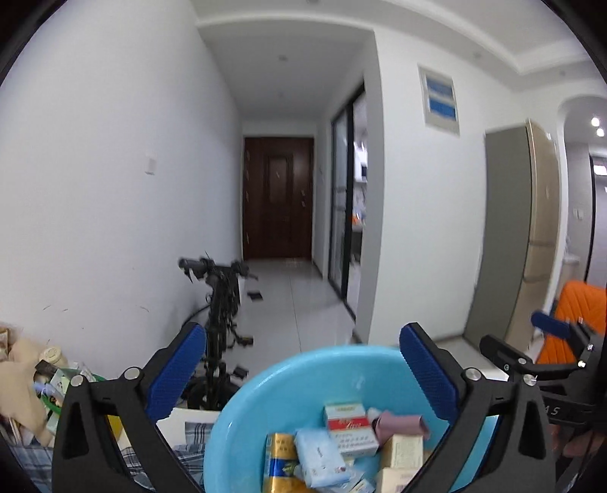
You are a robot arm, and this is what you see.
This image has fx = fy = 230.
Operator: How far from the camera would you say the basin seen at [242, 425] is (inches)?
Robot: 7.1 in, roughly.
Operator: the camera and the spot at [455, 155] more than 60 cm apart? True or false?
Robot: True
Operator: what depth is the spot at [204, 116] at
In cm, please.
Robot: That's 155.3 cm.
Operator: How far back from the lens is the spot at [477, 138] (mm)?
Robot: Roughly 1239 mm.
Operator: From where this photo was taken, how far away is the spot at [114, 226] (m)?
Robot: It's about 0.675 m away.
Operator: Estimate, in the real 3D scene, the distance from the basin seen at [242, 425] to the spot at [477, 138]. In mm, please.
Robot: Approximately 2050 mm.
